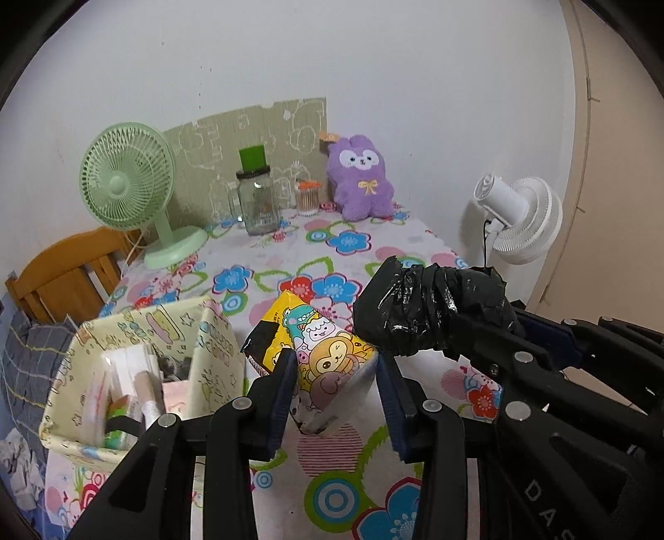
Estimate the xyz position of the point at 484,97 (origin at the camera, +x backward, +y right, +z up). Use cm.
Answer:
(-51.0, 46.0, 59.0)

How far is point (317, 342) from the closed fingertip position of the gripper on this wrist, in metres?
0.018

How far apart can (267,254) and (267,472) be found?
0.365 meters

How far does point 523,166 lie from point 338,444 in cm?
104.0

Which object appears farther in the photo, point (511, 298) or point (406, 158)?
point (511, 298)

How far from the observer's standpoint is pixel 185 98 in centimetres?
39.6

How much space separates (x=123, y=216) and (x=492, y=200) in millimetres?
853

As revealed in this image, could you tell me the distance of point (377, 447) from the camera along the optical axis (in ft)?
0.622

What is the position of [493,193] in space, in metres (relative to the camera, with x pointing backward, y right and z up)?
(-0.546, 0.420, 0.255)

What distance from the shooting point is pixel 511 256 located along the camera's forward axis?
599 millimetres

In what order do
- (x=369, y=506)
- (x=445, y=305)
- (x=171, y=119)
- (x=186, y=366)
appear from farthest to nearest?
1. (x=171, y=119)
2. (x=186, y=366)
3. (x=369, y=506)
4. (x=445, y=305)

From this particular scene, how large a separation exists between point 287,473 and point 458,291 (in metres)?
0.194

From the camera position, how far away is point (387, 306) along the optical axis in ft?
0.422

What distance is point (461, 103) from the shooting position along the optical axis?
20.61 inches

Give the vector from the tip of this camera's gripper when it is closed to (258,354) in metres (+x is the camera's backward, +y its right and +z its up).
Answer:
(-0.005, -0.042, -0.001)

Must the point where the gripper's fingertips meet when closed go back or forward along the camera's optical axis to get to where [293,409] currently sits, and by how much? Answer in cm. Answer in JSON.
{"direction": "back", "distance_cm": 2.4}

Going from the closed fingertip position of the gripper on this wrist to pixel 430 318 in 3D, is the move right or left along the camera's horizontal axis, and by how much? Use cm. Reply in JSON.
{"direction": "right", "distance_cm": 4.6}

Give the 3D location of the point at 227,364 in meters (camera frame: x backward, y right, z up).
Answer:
(-0.206, -0.095, -0.065)

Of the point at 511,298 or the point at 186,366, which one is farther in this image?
the point at 511,298

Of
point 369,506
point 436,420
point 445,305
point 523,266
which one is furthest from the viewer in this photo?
point 523,266

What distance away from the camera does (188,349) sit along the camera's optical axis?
0.231 m

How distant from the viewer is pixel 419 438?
0.066 metres

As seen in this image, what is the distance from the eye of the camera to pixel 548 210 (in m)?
0.472

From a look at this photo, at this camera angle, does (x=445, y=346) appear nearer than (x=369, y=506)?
Yes

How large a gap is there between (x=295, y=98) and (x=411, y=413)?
643mm

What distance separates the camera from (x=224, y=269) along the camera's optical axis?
1.401 feet

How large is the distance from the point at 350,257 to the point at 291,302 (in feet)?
0.961
